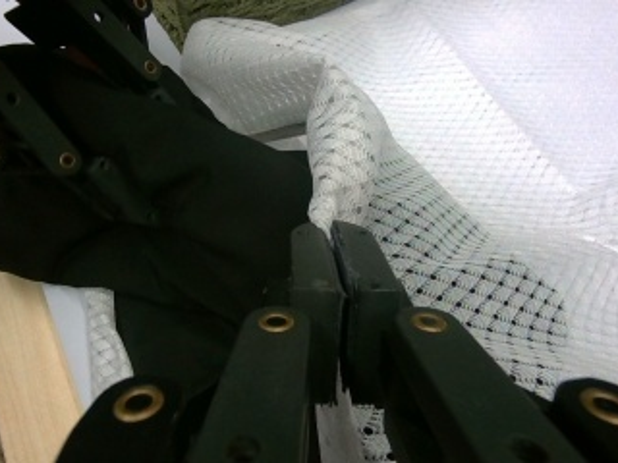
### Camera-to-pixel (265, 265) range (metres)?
0.170

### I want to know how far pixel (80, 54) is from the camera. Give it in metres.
0.153

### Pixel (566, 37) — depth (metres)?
0.293

